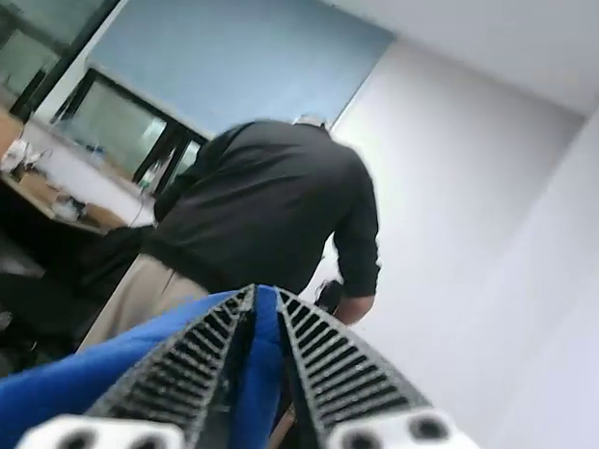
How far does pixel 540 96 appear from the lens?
212.0 centimetres

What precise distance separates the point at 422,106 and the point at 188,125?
4.092 ft

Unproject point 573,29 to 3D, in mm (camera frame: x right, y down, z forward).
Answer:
(1082, -772, 1728)

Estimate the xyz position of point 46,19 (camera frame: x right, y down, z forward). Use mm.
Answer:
(-1502, -1219, 2576)

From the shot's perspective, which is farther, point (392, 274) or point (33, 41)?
point (33, 41)

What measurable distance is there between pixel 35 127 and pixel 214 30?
3.704ft

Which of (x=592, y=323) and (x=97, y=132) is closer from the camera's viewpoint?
(x=592, y=323)

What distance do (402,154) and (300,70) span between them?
2.462 feet

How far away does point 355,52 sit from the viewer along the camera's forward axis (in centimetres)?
237.6

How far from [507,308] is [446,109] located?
109.1 cm

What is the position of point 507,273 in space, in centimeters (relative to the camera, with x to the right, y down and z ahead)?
(78.3, 18.3, 166.5)

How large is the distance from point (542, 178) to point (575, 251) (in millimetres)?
726

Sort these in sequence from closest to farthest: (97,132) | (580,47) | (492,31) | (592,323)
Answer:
1. (592,323)
2. (580,47)
3. (492,31)
4. (97,132)

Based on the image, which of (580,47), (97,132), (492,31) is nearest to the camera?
(580,47)

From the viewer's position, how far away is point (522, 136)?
208.5 cm

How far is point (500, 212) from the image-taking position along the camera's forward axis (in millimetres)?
1999

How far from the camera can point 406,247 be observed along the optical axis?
2.023 metres

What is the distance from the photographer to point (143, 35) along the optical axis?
264.1 cm

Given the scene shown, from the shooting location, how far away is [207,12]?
8.552 ft

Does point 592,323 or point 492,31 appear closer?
point 592,323

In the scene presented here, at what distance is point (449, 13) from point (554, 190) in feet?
3.255

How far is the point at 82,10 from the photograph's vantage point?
2.628 m

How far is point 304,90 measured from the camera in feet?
7.744
